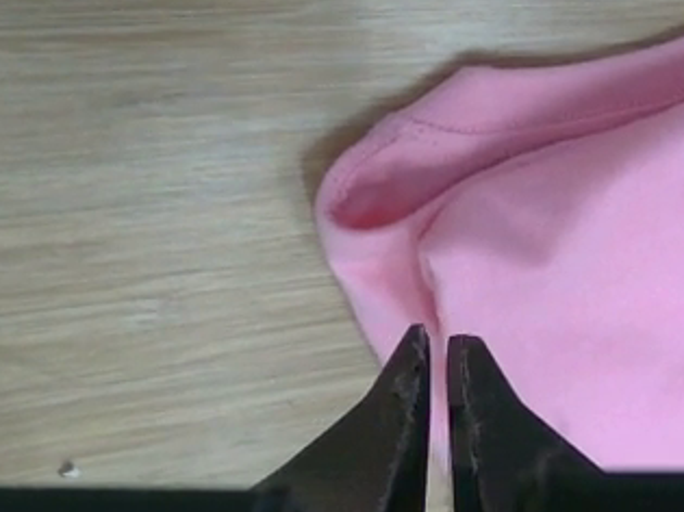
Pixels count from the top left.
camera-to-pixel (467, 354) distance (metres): 0.127
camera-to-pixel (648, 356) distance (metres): 0.231
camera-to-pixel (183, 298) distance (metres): 0.211
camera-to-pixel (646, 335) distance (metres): 0.226
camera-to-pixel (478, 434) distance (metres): 0.094
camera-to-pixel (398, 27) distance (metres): 0.185
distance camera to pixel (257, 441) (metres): 0.243
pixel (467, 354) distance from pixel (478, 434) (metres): 0.033
